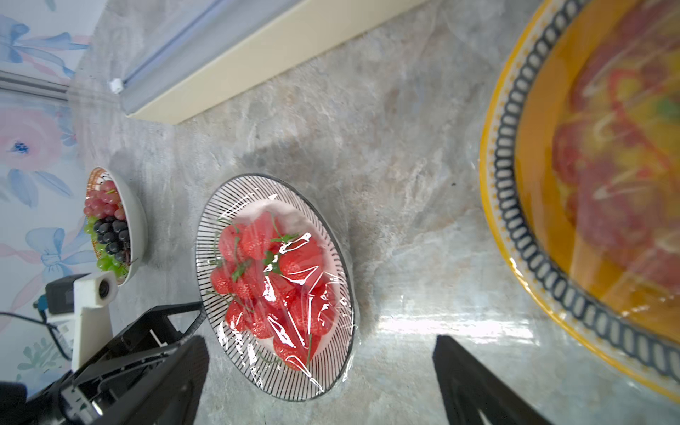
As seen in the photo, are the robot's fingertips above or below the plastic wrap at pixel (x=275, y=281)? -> In the photo, the robot's fingertips are below the plastic wrap at pixel (x=275, y=281).
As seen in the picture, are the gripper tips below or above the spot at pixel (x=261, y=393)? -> In the picture, the gripper tips are above the spot at pixel (x=261, y=393).
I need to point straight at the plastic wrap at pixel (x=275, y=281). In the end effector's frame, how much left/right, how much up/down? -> Shift 0.047 m to the left and 0.060 m down.
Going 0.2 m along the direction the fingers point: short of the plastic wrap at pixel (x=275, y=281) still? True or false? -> False.
